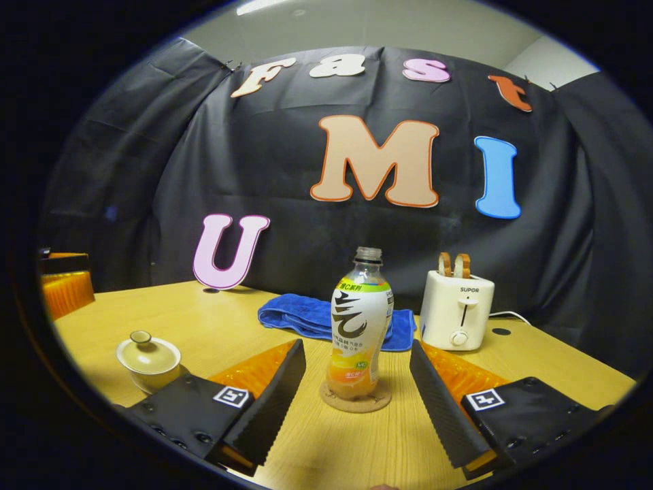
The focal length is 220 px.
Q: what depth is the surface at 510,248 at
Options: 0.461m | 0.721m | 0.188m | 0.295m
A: 0.461m
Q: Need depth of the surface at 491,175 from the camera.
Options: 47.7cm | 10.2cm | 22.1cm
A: 47.7cm
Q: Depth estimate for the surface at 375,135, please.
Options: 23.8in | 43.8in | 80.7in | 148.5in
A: 23.8in
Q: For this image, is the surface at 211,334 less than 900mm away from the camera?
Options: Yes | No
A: Yes
